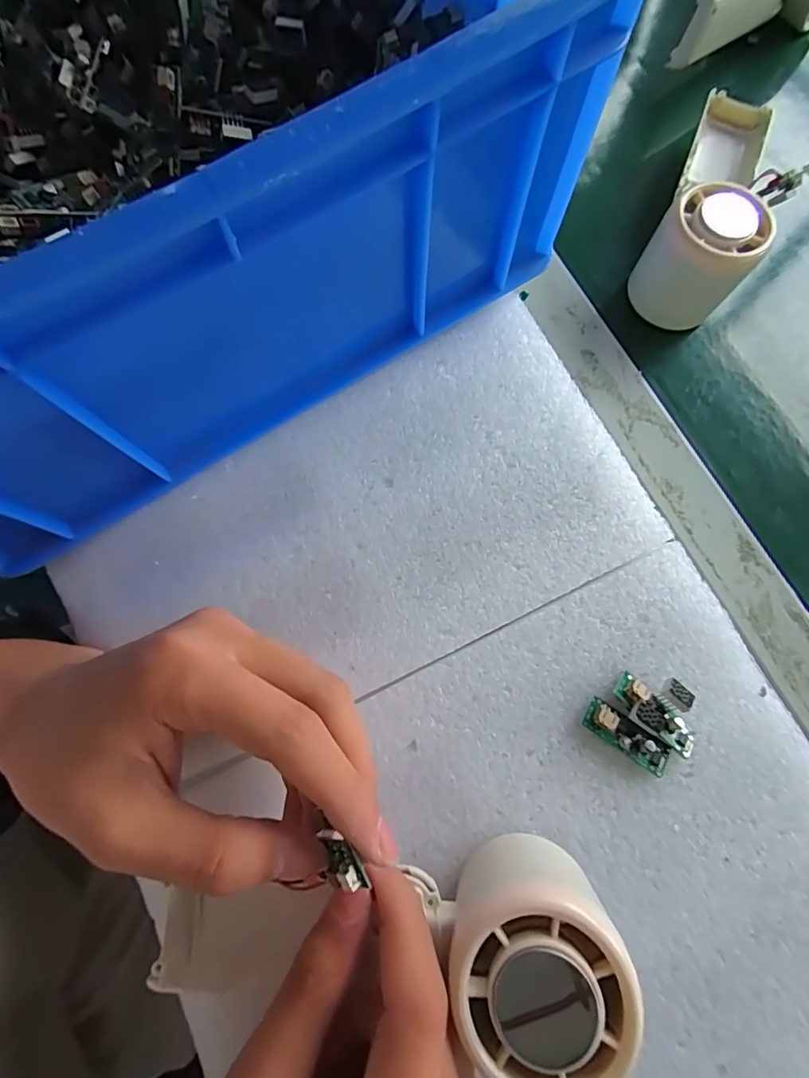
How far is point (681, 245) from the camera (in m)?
0.260
